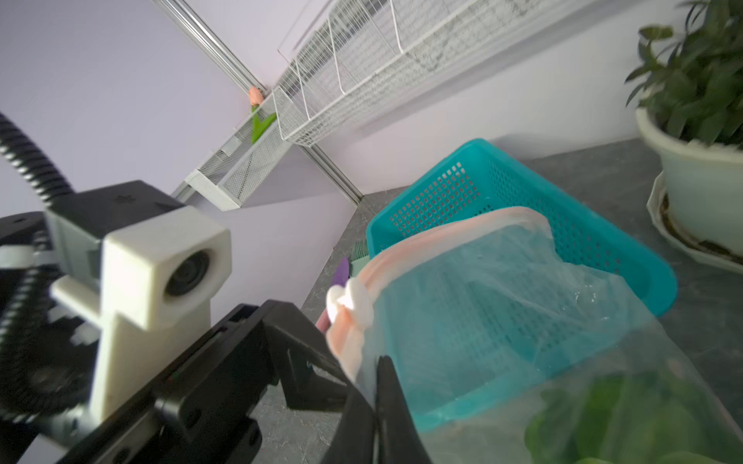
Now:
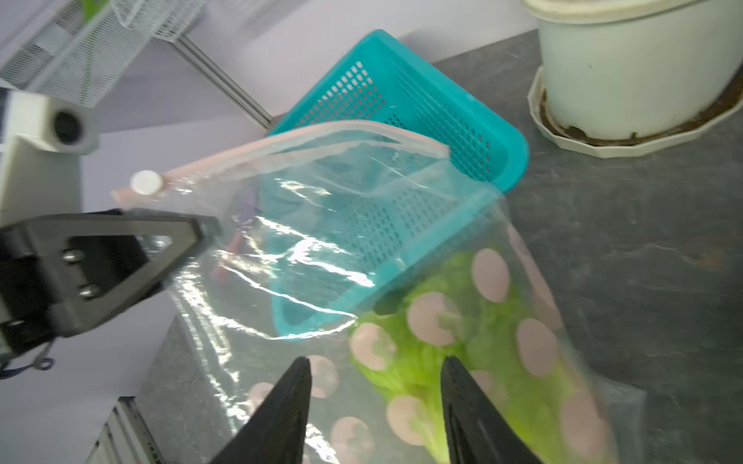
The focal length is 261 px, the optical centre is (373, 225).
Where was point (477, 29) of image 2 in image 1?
[575, 135]
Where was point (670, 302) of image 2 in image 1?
out of view
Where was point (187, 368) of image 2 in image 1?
[277, 426]
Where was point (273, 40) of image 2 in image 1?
[378, 140]
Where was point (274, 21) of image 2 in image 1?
[381, 127]
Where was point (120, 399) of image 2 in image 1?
hidden
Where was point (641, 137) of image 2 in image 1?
out of view
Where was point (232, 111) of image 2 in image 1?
[333, 190]
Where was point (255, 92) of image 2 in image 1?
[353, 176]
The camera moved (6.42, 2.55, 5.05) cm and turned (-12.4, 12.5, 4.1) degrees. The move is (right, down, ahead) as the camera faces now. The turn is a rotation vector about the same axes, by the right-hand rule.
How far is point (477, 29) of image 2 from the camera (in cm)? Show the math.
In image 1: (575, 135)
Lens distortion: small, but non-square pixels can throw off triangulation
Estimated depth: about 40.4 cm
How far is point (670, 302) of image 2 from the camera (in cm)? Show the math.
In image 1: out of view, so can't triangulate
Estimated depth: about 19.2 cm
